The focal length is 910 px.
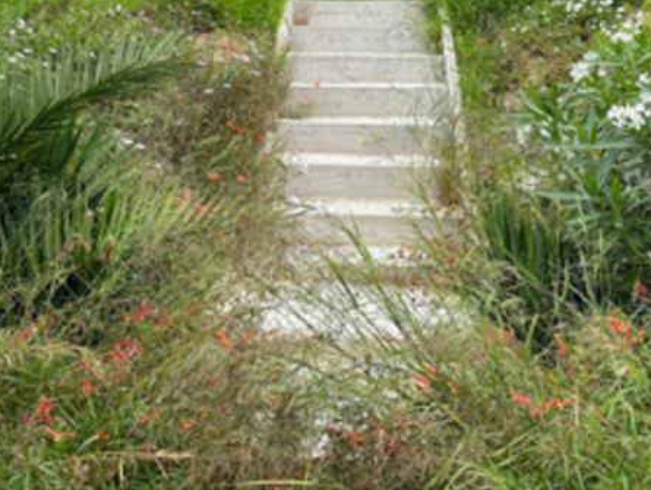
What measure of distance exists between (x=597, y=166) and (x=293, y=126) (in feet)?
10.4

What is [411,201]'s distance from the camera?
17.3 feet

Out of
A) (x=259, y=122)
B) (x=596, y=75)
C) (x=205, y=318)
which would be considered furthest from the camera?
(x=259, y=122)

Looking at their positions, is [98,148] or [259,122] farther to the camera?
[259,122]

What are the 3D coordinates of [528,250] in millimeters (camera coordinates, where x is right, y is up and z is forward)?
(756, -22, 3342)

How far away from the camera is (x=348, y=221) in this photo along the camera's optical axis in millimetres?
5126

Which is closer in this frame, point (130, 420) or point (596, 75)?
point (130, 420)

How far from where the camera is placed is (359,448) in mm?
2311

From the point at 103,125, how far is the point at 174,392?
2.28m

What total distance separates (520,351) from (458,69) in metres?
4.39

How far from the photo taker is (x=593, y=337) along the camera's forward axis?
7.39 feet

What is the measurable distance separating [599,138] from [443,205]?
5.95 feet

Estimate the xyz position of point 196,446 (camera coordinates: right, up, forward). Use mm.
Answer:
(-309, -485, 2209)

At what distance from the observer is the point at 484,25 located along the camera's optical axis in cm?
708

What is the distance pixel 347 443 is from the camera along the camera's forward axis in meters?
2.32

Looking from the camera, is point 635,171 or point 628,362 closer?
point 628,362

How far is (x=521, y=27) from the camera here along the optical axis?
6.69 m

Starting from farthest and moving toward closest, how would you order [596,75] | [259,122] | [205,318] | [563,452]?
1. [259,122]
2. [596,75]
3. [205,318]
4. [563,452]

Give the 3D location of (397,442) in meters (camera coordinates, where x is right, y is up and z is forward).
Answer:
(0.17, -0.48, 2.21)

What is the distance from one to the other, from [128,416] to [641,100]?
2.03 metres

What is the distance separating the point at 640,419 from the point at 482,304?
86 cm

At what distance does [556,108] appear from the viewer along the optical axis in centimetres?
331

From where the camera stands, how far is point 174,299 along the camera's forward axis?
313 centimetres
